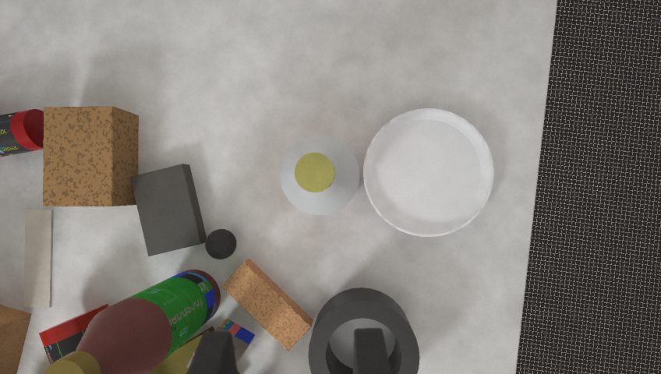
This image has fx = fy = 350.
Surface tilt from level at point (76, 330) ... 37°
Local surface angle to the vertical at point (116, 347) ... 27°
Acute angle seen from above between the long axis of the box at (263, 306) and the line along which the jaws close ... 44°
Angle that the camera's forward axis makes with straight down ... 3°
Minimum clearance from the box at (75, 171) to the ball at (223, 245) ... 9.8cm
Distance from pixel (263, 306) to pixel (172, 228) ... 13.4cm
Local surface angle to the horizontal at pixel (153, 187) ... 0°
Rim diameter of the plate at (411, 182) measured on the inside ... 13.7cm
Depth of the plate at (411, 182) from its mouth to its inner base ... 1.0cm
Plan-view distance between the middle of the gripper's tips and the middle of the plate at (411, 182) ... 12.3cm
